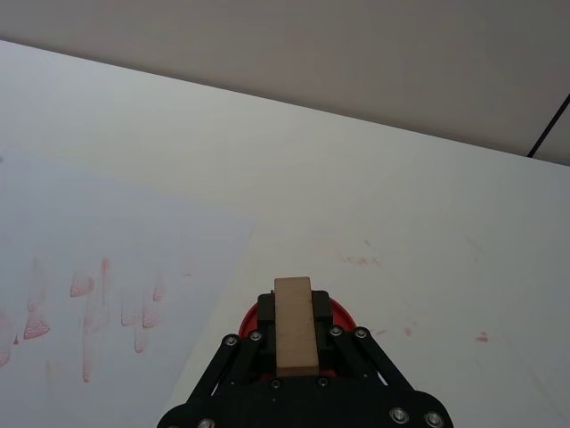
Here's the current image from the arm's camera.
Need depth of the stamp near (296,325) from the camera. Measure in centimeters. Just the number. 15.0
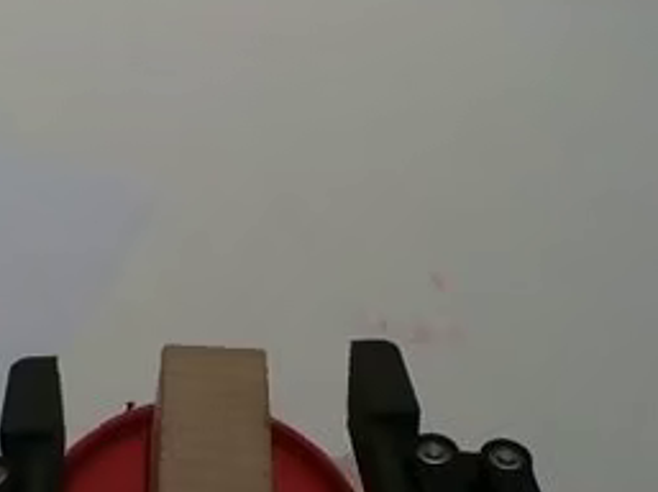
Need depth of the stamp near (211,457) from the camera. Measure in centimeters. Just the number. 15.3
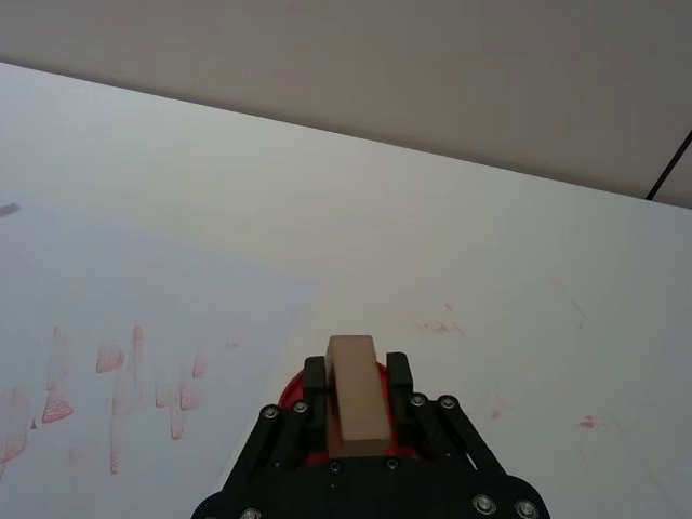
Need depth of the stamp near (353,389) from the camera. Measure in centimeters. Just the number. 15.1
